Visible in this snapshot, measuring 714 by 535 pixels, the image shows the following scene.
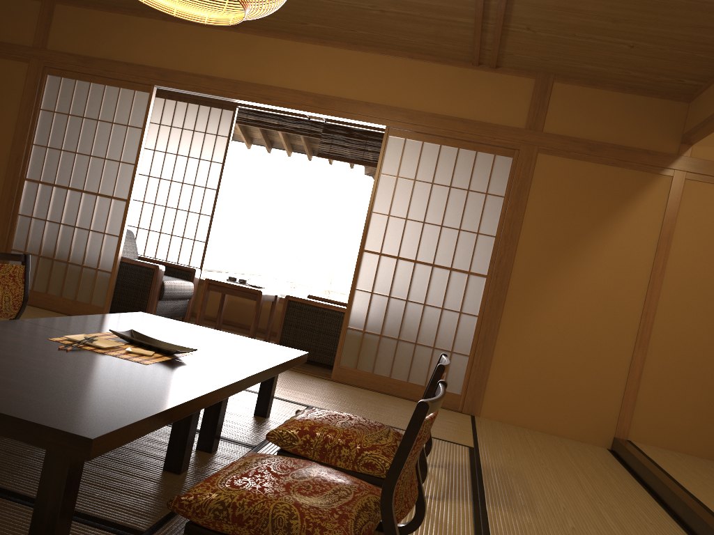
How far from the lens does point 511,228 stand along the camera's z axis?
442 cm

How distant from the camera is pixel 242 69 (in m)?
4.79

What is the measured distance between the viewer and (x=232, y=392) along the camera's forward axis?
223 centimetres

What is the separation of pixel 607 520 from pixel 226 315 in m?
4.58

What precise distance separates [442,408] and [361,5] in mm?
2789

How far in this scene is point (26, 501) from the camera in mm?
1760

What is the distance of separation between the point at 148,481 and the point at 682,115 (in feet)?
13.4

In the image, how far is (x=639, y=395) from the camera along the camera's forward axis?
4271 millimetres

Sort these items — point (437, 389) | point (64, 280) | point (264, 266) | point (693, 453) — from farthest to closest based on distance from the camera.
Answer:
point (264, 266) > point (64, 280) > point (693, 453) > point (437, 389)

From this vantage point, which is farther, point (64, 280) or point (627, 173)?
point (64, 280)

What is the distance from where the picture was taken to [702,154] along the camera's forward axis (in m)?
4.23

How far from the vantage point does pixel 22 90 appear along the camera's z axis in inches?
200

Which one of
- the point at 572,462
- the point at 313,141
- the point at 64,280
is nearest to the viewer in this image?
the point at 572,462

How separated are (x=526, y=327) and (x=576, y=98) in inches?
65.3

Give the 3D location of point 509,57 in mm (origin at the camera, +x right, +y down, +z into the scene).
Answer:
(1050, -1534, 4260)

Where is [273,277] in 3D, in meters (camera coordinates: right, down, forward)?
(-1.63, -0.04, 12.09)

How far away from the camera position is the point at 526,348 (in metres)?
4.40

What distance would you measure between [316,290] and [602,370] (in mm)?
7215

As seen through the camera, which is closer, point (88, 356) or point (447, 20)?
point (88, 356)

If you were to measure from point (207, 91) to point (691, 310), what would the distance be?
388 cm

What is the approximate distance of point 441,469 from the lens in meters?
2.95

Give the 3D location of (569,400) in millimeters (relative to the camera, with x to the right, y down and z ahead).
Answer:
(1491, 846, 4342)

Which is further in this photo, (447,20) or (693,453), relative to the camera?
(693,453)
